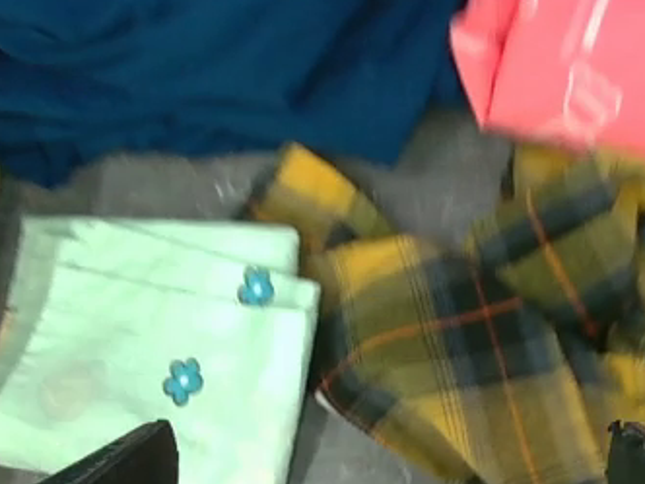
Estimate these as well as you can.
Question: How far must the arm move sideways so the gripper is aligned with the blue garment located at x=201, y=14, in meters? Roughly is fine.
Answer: Roughly 0.10 meters left for the blue garment located at x=201, y=14.

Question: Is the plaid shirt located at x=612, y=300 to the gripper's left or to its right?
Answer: Right, no doubt.

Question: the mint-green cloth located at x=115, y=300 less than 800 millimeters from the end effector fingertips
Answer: yes

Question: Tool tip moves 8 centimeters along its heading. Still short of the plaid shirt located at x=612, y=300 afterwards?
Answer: yes

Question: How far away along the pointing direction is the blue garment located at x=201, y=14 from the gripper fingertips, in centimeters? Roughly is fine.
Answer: About 30 centimeters along the axis.

